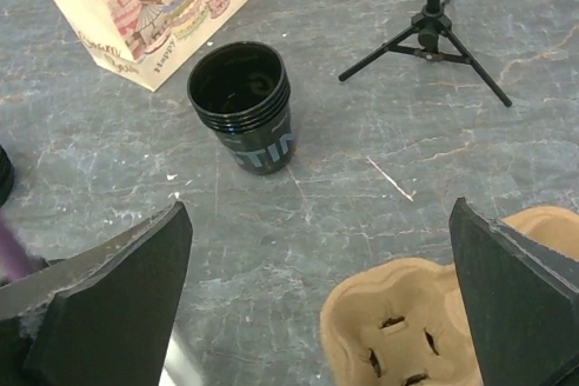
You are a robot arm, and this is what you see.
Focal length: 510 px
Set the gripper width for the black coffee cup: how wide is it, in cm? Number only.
7.8
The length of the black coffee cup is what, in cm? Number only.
13.2
